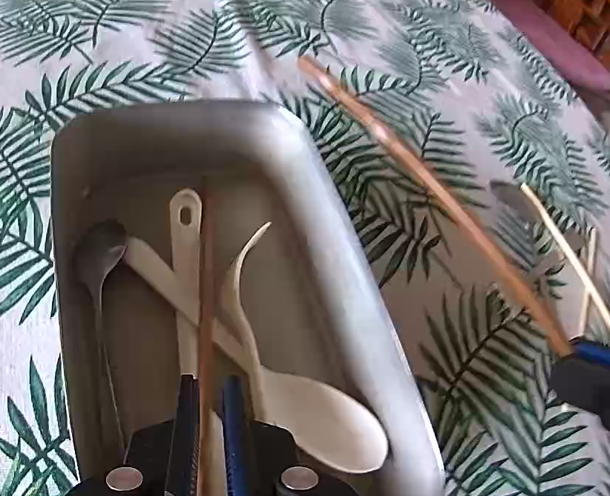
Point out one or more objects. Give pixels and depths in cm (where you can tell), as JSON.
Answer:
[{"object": "brown wooden chopstick", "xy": [205, 365]}, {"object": "grey rectangular tray", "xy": [330, 209], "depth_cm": 20.5}]

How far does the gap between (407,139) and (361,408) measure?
8.54 inches

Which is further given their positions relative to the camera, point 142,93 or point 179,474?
point 142,93

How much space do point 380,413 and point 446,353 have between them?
2.99 inches

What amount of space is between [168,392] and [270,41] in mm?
298

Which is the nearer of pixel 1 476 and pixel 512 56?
pixel 1 476

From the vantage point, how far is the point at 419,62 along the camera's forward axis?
418mm

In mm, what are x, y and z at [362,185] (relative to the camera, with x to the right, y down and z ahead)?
(38, -40, 291)

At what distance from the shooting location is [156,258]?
0.204m

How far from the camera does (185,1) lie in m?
0.369

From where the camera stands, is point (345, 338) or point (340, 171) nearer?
point (345, 338)

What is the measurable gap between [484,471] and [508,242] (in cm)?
16.4

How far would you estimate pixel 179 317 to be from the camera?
0.199 metres

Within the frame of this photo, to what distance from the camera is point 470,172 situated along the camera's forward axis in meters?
0.340

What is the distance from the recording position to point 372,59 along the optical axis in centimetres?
39.2

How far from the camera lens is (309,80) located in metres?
0.341

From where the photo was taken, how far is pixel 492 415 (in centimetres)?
22.9

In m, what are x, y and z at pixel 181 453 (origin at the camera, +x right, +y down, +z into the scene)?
(-0.024, 0.041, 0.082)
